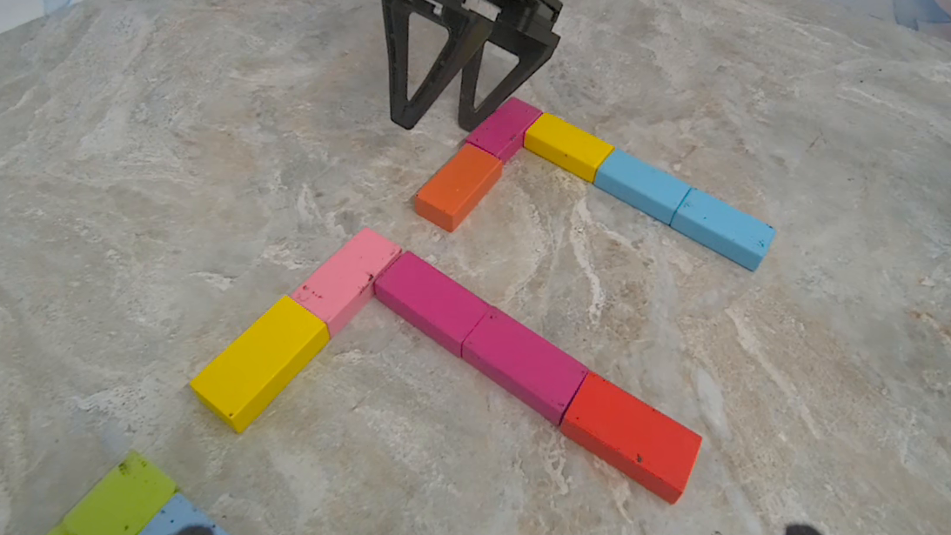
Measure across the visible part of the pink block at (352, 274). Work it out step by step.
Real size ≈ 5.6 cm
Opposite edges: (313, 314), (388, 240)
Size in pixels = √((388 - 313)² + (314 - 240)²) = 105 px
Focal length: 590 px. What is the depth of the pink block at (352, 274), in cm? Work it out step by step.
Distance from the camera = focal length × real size / size in pixels = 590 × 5.6 / 105 = 31.5 cm
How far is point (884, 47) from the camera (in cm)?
54.8
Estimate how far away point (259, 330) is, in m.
0.296
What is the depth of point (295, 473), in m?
0.267
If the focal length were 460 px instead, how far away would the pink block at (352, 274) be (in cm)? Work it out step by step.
Distance from the camera = focal length × real size / size in pixels = 460 × 5.6 / 105 = 24.5 cm
